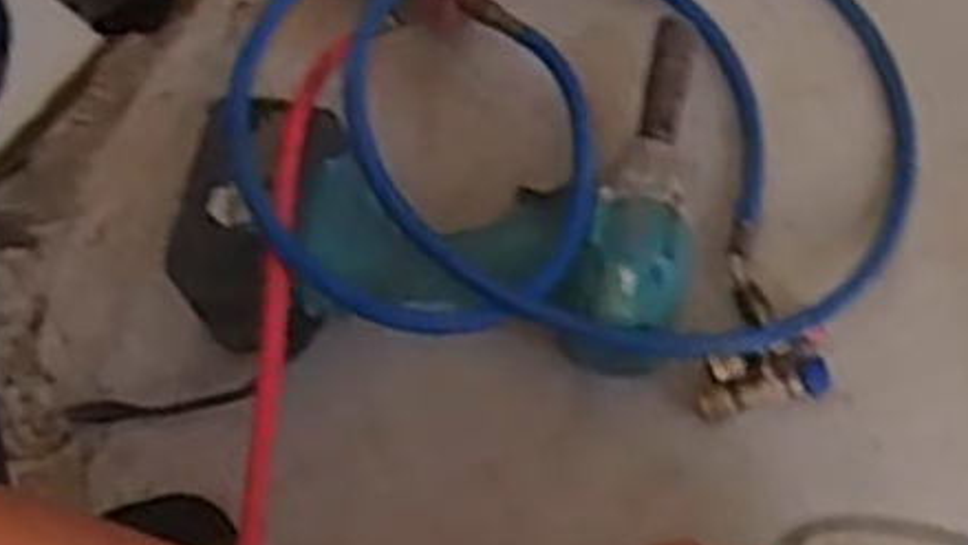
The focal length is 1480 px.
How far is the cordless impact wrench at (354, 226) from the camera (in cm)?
79.3
